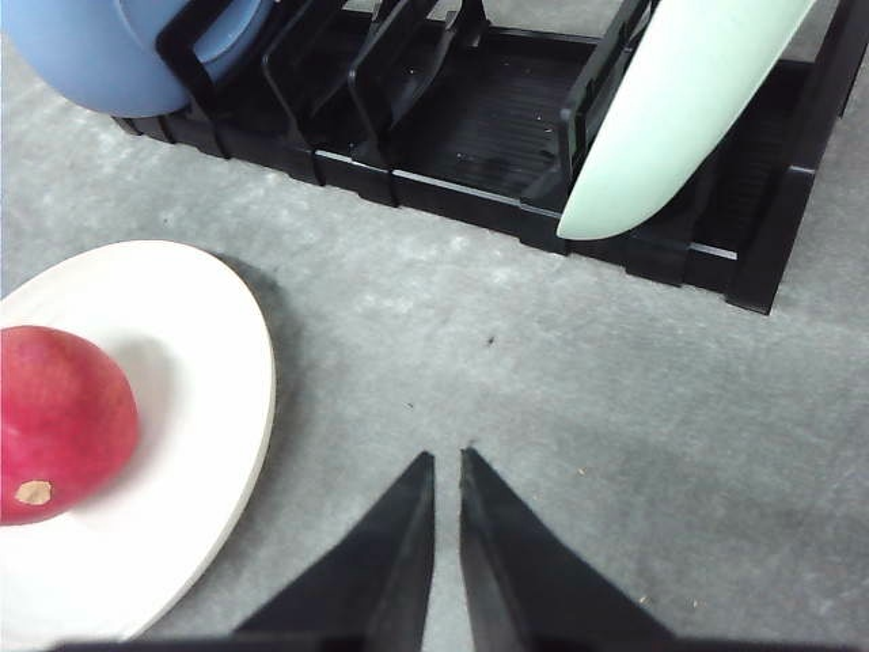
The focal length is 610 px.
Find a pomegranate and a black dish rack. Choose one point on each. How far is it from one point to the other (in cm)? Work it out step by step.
Pomegranate: pixel (71, 420), depth ≈ 23.1 cm
Black dish rack: pixel (463, 118), depth ≈ 31.8 cm
Gap in the image plane ≈ 20.6 cm
Depth gap = 31.8 - 23.1 = 8.7 cm
Distance = √(gap in the image plane² + depth gap²) = √(20.6² + 8.7²) = 22.4 cm
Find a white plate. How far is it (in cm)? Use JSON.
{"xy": [98, 571], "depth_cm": 25.5}
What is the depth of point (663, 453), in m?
0.218
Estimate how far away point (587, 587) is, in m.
0.076
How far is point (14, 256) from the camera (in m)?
0.375
